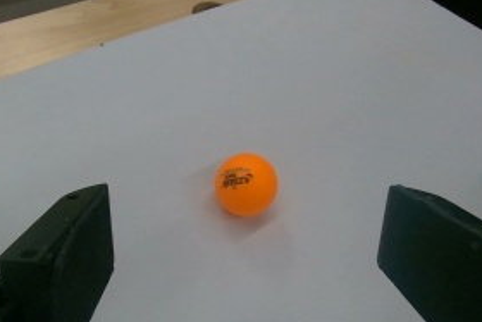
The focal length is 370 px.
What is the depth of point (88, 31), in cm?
37.5
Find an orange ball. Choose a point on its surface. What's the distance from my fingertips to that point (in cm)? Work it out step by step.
Where the fingertips would meet: pixel (242, 224), depth ≈ 11.2 cm
Orange ball: pixel (245, 183), depth ≈ 22.2 cm
Ahead = object depth - fingertip depth = 22.2 - 11.2 = 11.0 cm
Right of the fingertips ≈ 1.2 cm
Down from the fingertips ≈ -1.8 cm
Total distance = sqrt(ahead^2 + right^2 + down^2) = sqrt(11.0^2 + 1.2^2 + (-1.8)^2) = 11.2 cm
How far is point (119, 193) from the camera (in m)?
0.250
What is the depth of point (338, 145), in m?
0.300
